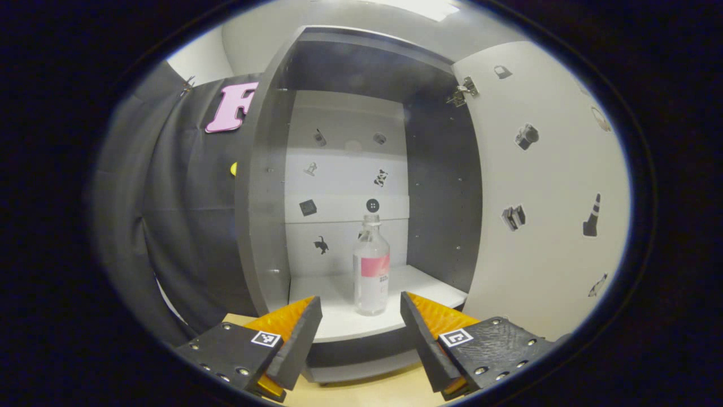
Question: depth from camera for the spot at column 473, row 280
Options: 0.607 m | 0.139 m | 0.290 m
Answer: 0.290 m

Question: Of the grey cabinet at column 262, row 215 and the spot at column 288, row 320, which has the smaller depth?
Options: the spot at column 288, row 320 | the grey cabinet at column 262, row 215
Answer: the spot at column 288, row 320

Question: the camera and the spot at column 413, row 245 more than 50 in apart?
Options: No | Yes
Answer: No

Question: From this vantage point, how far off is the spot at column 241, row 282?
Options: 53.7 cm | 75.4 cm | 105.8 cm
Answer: 53.7 cm

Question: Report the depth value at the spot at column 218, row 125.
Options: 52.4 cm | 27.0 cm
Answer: 52.4 cm

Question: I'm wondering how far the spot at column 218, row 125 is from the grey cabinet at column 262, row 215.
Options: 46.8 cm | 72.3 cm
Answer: 72.3 cm

